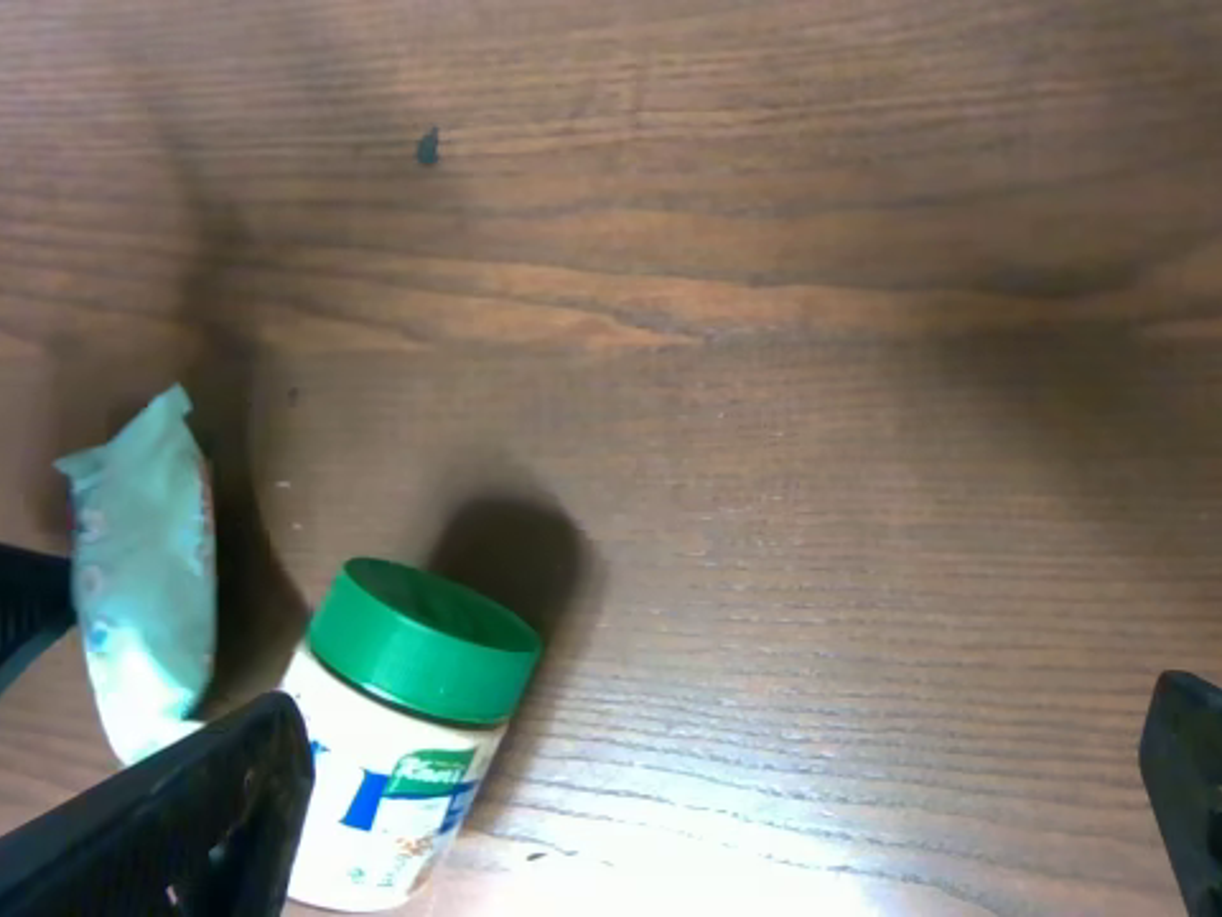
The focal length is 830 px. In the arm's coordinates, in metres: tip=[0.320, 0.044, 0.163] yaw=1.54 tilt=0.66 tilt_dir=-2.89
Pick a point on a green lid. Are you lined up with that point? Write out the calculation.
Green lid: pixel (421, 640)
Where the gripper would land if lowered vertically: (829, 674)
Offset right in the image ~ -0.105 m
Offset up in the image ~ 0.011 m
Image right, in the arm's axes = (cos(yaw), sin(yaw)) = (cos(1.54), sin(1.54)) = (0.031, 1.000)
Image up, in the arm's axes = (-sin(yaw), cos(yaw)) = (-1.000, 0.031)
Move = offset right * image right + offset up * image up = -0.105 * (0.031, 1.000) + 0.011 * (-1.000, 0.031) = (-0.014, -0.105) m
Target = tip + move = (0.320, 0.044) + (-0.014, -0.105) = (0.306, -0.061) m
Distance to move = sqrt((-0.014)**2 + (-0.105)**2) = 0.106 m
Lined up (within 0.02 m)? 0.106 >= 0.02, so no
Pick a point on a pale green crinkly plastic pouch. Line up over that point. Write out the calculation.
Pale green crinkly plastic pouch: pixel (143, 523)
Where the gripper would land if lowered vertically: (829, 674)
Offset right in the image ~ -0.234 m
Offset up in the image ~ 0.049 m
Image right, in the arm's axes = (cos(yaw), sin(yaw)) = (cos(1.54), sin(1.54)) = (0.031, 1.000)
Image up, in the arm's axes = (-sin(yaw), cos(yaw)) = (-1.000, 0.031)
Move = offset right * image right + offset up * image up = -0.234 * (0.031, 1.000) + 0.049 * (-1.000, 0.031) = (-0.056, -0.232) m
Target = tip + move = (0.320, 0.044) + (-0.056, -0.232) = (0.264, -0.188) m
Distance to move = sqrt((-0.056)**2 + (-0.232)**2) = 0.239 m
Lined up before moving (within 0.02 m)? 0.239 >= 0.02, so no
